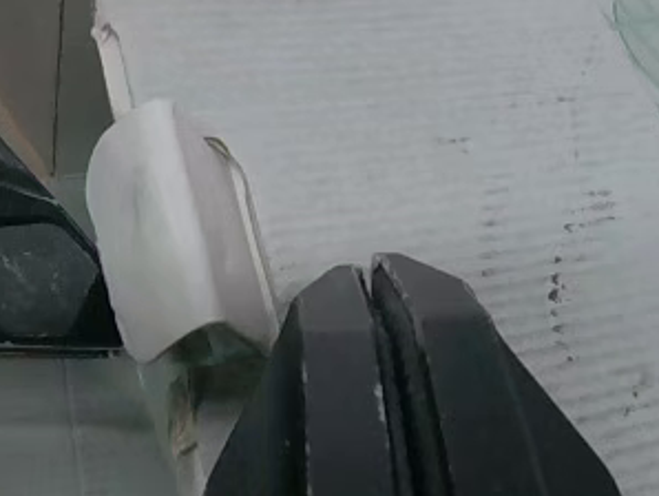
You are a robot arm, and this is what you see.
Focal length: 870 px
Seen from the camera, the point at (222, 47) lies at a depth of 11.7 cm.
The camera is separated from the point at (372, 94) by 12.0 cm.
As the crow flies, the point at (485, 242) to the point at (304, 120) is 2.8 cm.
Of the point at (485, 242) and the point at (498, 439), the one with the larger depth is the point at (485, 242).
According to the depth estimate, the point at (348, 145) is 11.4 cm from the camera.
